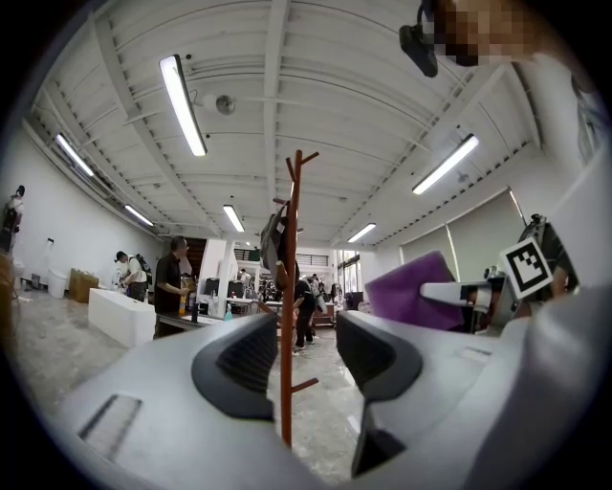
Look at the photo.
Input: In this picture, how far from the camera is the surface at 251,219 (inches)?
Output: Depth: 138.0 inches.
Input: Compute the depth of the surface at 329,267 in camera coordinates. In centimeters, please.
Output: 473.2 centimeters, roughly.
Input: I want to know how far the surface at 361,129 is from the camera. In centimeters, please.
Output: The camera is 139.5 centimeters from the surface at 361,129.
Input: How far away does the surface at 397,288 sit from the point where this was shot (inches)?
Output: Looks like 8.5 inches.
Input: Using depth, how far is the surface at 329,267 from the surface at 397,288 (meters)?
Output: Estimated: 4.608 meters.
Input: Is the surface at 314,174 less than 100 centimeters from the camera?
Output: No
